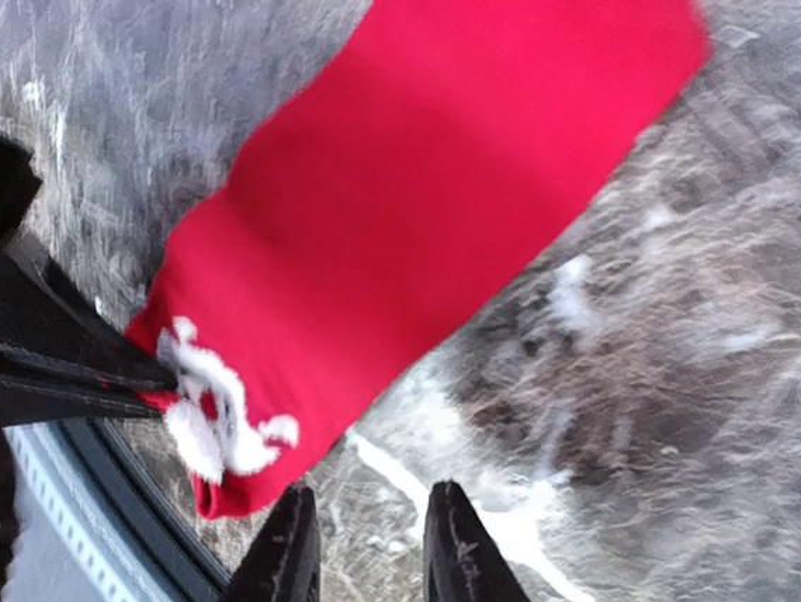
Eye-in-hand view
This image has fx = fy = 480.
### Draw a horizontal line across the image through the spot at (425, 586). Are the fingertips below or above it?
Above

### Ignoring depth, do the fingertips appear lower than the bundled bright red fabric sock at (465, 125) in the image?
Yes

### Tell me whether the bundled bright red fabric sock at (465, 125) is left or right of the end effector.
Right

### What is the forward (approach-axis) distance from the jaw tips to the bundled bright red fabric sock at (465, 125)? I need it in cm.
Roughly 7.1 centimeters

